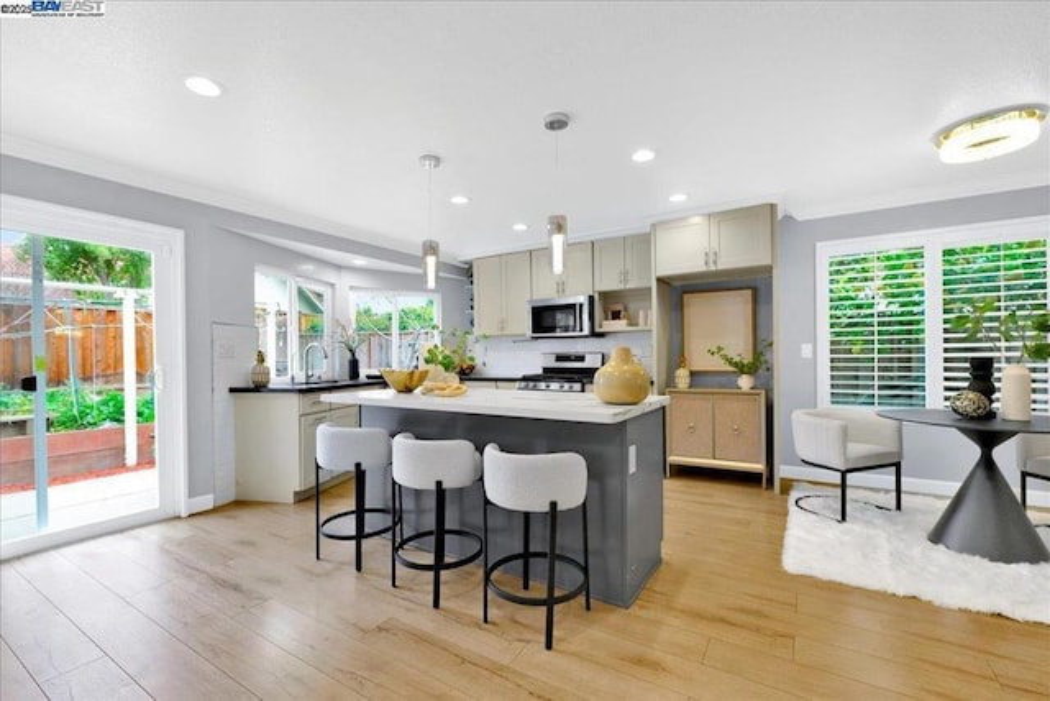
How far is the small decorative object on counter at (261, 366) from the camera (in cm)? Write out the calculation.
Endpoints: (260, 349), (260, 389)
Physical span ≈ 33.8 cm
Span in pixels = 389 - 349 = 40 px
Focal length ≈ 470 px
Distance from the camera = focal length * physical span / span in pixels = 470 * 33.8 / 40 = 397.1 cm
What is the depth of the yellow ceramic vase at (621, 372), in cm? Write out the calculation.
Endpoints: (621, 345), (621, 405)
Physical span ≈ 27.8 cm
Span in pixels = 405 - 345 = 60 px
Distance from the camera = focal length * physical span / span in pixels = 470 * 27.8 / 60 = 217.8 cm
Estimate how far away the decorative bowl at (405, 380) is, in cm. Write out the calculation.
Endpoints: (381, 371), (429, 371)
Physical span ≈ 29.4 cm
Span in pixels = 429 - 381 = 48 px
Distance from the camera = focal length * physical span / span in pixels = 470 * 29.4 / 48 = 287.9 cm
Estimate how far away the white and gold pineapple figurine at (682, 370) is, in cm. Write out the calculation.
Endpoints: (682, 354), (682, 389)
Physical span ≈ 34.1 cm
Span in pixels = 389 - 354 = 35 px
Distance from the camera = focal length * physical span / span in pixels = 470 * 34.1 / 35 = 457.9 cm
